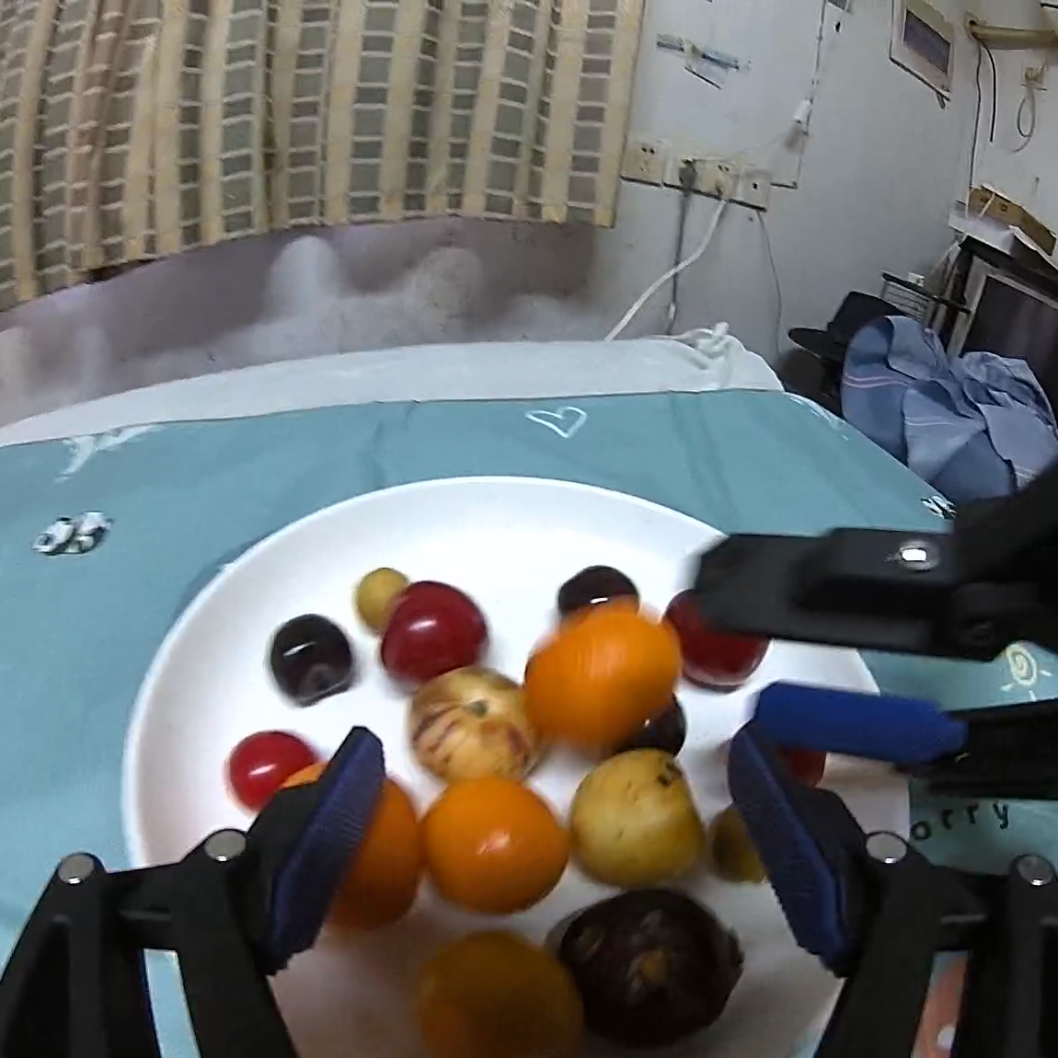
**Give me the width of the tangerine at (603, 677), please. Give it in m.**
about 0.048 meters

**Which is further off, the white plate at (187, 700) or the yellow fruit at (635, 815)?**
the white plate

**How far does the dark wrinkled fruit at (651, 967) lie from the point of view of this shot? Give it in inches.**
about 4.3 inches

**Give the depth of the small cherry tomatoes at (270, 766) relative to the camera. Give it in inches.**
about 5.5 inches

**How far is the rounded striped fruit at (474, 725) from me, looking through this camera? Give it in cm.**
about 15.4 centimeters

